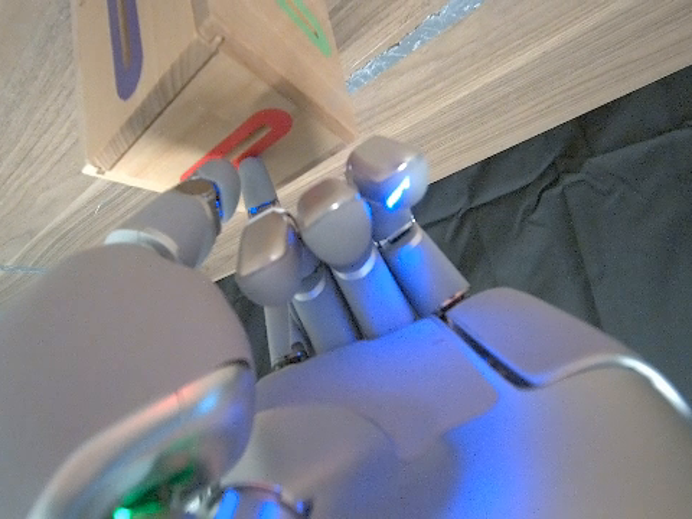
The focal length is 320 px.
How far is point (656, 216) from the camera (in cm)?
37.6
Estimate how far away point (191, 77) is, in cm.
10.5
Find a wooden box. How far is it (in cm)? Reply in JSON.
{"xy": [211, 78], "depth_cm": 10.7}
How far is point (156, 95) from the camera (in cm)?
10.8
